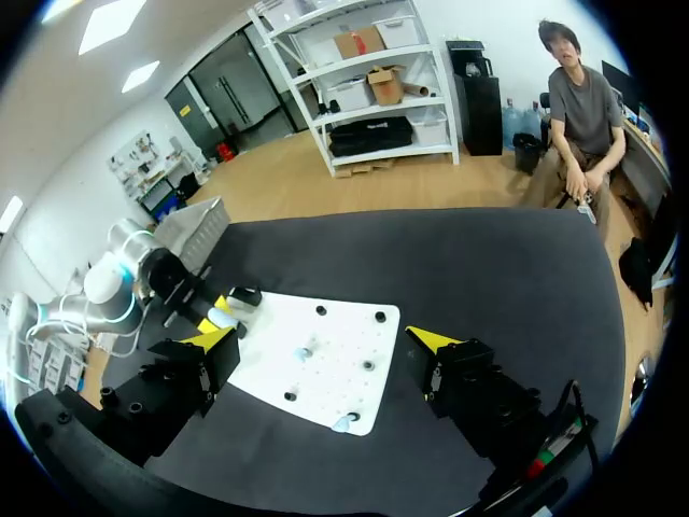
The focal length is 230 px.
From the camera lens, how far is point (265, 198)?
2320 mm

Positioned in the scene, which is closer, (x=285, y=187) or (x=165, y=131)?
(x=285, y=187)

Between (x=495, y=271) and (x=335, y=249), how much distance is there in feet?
0.828

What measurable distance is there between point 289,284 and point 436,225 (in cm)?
25.5

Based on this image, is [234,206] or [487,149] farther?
[234,206]

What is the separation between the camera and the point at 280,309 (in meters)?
0.331

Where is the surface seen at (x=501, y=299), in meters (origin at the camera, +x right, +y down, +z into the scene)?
(0.209, 0.059, 0.217)

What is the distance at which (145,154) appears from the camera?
298.7 cm

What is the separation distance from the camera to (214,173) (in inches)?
160.12

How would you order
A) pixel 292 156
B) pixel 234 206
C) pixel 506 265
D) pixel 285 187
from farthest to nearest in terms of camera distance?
pixel 292 156
pixel 234 206
pixel 285 187
pixel 506 265

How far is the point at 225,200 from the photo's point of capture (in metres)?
2.770

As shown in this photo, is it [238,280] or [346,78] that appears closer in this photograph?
[238,280]

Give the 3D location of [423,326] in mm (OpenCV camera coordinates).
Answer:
(110, 88, 242)

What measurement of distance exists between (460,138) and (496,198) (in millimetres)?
982

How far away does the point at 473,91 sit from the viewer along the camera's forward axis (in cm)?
114.9

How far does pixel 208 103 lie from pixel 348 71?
3.157m

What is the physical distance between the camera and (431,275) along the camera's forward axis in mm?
282

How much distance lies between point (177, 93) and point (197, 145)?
1350mm

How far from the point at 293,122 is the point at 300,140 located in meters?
0.481

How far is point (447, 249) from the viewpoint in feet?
0.972

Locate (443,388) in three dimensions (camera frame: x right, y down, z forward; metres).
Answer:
(0.040, 0.048, 0.063)

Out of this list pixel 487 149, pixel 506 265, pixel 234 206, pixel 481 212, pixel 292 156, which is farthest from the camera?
pixel 292 156

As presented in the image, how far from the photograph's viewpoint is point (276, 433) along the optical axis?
8.23 inches
